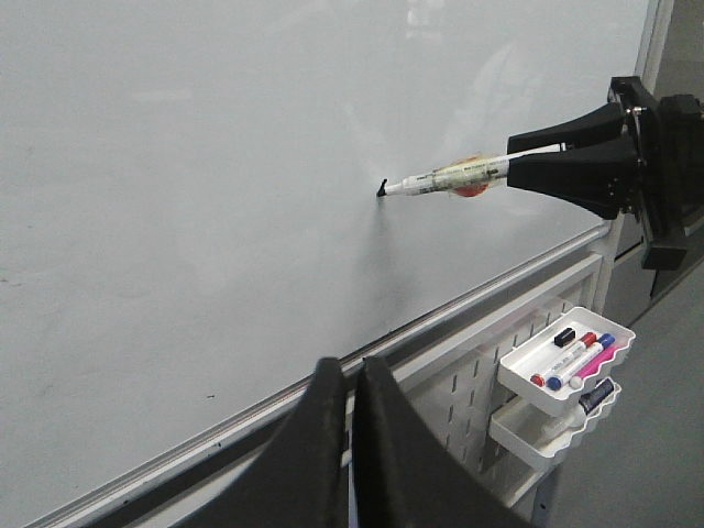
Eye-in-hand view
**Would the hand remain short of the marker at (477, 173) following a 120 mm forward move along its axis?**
yes

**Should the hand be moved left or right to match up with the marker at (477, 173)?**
right

